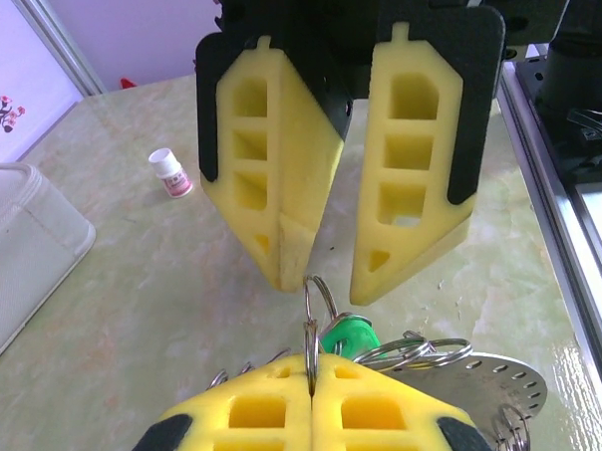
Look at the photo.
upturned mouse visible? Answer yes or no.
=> no
The spot at (540, 301) closer than the spot at (235, 292)? Answer yes or no.
=> yes
Depth ordering question: the table at (139, 319) in front of the spot at (237, 407) relative to the camera? Answer yes or no.
=> no
